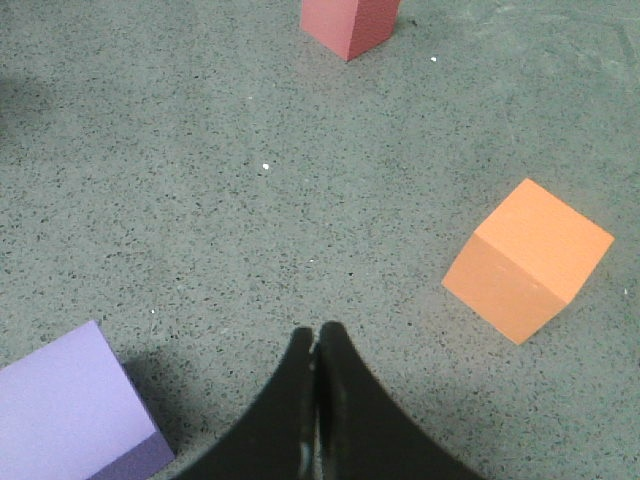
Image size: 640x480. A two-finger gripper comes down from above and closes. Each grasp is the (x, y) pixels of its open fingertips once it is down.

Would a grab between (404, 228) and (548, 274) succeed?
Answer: No

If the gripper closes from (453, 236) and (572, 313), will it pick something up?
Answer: Yes

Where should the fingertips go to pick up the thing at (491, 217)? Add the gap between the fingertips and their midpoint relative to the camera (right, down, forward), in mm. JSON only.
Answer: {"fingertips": [[466, 220], [581, 306]], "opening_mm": 82, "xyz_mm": [125, 20, 302]}

